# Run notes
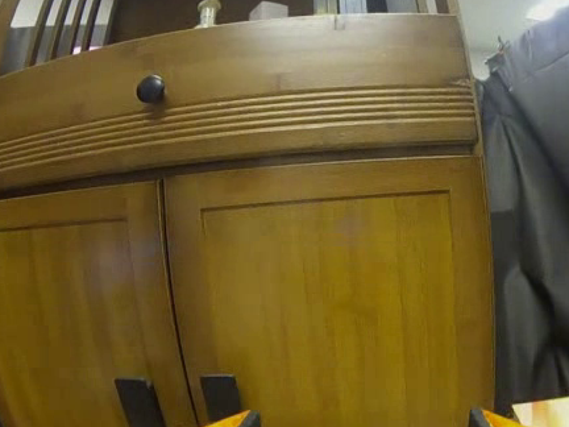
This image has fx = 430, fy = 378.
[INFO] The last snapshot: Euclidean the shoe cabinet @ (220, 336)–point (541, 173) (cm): 117.9
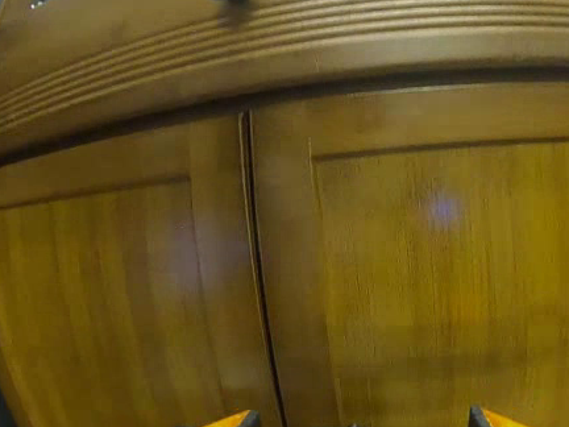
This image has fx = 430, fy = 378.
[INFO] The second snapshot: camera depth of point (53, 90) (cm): 25.1
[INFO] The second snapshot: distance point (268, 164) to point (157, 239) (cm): 7.9
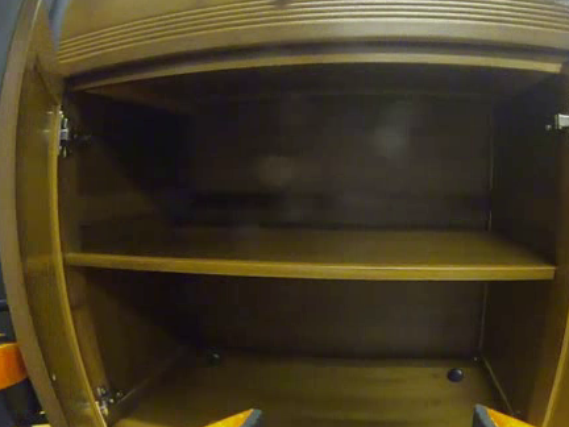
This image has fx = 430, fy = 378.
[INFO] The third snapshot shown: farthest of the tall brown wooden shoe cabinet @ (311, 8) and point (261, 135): point (261, 135)
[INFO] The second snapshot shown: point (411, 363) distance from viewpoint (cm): 19.2
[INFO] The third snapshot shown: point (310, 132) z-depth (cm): 71.6
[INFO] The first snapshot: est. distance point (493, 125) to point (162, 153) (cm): 129.3
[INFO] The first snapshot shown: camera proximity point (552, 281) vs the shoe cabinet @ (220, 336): shoe cabinet @ (220, 336)
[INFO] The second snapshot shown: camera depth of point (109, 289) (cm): 24.0
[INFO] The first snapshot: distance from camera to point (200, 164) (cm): 35.3
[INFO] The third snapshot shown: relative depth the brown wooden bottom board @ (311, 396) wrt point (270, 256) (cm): 16.3
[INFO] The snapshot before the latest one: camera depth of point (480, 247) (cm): 18.2
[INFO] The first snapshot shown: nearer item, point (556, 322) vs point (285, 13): point (285, 13)
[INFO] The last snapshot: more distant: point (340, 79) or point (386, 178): point (386, 178)
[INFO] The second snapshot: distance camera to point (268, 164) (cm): 21.0
